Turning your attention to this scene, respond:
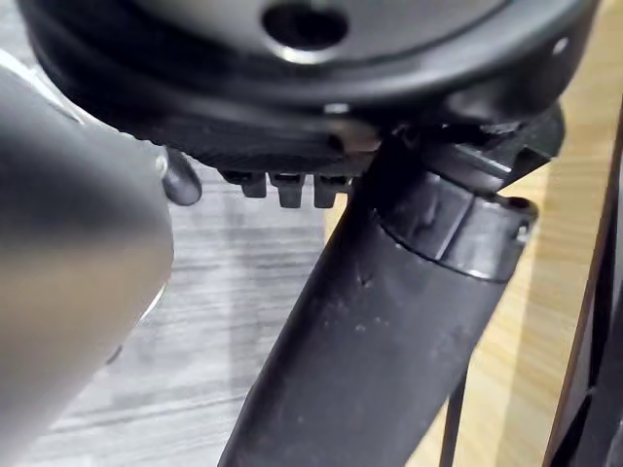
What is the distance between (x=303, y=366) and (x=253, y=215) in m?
0.588

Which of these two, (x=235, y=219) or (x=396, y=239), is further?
(x=235, y=219)

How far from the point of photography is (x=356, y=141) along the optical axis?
54 mm

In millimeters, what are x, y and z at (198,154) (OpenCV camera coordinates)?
(-29, -22, 66)

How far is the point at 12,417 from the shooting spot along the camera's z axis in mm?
109

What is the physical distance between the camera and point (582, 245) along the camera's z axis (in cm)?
17.2

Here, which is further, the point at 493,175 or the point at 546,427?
the point at 546,427

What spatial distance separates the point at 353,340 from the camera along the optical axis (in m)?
0.060

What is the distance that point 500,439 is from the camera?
25.2 centimetres

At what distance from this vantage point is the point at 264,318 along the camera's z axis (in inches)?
27.07

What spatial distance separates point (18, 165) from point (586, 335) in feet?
0.961

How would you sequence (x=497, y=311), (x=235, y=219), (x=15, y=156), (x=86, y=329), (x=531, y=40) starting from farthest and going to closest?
(x=235, y=219) → (x=497, y=311) → (x=86, y=329) → (x=15, y=156) → (x=531, y=40)

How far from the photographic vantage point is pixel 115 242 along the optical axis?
0.152 m

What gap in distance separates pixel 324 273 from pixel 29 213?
0.120m

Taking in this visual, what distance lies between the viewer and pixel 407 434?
0.062 metres

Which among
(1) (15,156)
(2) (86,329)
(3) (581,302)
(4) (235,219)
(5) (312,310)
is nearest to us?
(5) (312,310)

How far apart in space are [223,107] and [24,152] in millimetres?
125

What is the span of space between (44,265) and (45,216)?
0.77 inches

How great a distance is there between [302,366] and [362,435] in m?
0.020

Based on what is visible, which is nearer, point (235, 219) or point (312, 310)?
point (312, 310)

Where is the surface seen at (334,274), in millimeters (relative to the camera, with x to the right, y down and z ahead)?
(2, 5, 62)

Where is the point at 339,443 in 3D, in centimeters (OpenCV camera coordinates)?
(0.3, 4.2, 6.4)

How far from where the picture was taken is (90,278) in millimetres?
135
